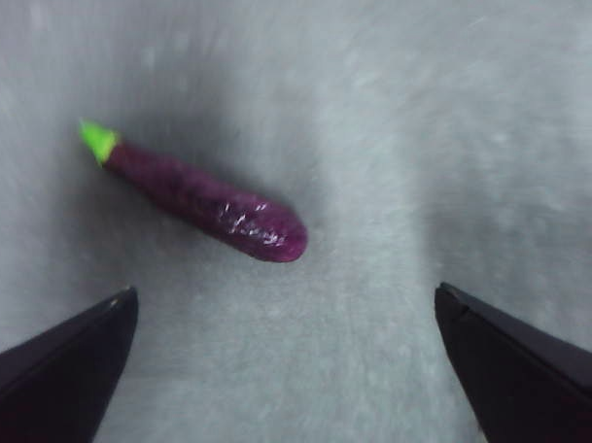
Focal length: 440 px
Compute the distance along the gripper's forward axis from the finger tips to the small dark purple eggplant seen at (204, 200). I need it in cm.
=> About 17.2 centimeters.
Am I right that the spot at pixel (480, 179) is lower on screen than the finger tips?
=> No.
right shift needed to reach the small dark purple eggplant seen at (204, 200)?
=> No.
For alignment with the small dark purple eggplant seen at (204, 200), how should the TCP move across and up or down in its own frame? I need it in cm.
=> Left by 5.8 centimeters / down by 2.8 centimeters.
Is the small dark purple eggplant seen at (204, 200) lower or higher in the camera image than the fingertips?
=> Higher.
